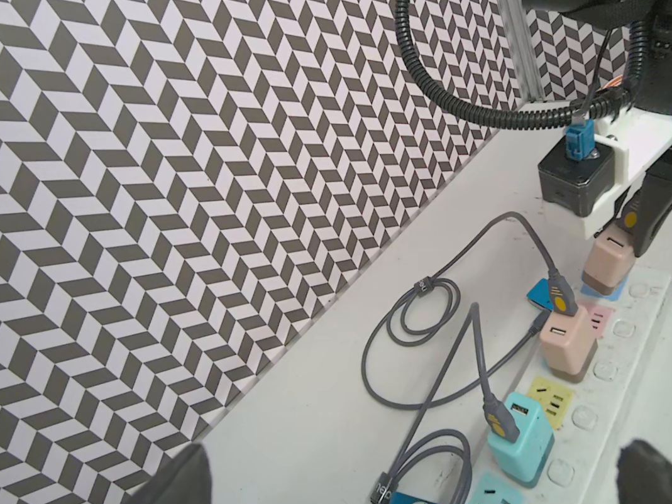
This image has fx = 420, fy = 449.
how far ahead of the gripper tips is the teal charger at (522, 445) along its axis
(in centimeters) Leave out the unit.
12.7
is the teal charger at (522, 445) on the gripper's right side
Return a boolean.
True
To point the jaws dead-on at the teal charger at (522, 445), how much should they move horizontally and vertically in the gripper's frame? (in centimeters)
8.5 right; 17.2 down
